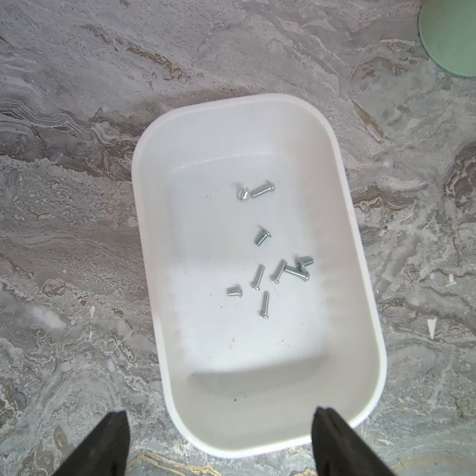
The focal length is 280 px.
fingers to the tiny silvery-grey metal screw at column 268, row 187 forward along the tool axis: 21 centimeters
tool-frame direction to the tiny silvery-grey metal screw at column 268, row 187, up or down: up
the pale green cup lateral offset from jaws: 23 centimeters to the right
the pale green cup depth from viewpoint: 27 centimeters
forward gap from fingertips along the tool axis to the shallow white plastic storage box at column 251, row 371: 12 centimeters
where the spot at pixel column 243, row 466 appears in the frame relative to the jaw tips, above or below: below
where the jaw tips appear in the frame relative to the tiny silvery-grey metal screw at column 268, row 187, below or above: below
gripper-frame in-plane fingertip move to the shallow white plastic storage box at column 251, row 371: 3 centimeters to the right, 11 centimeters down
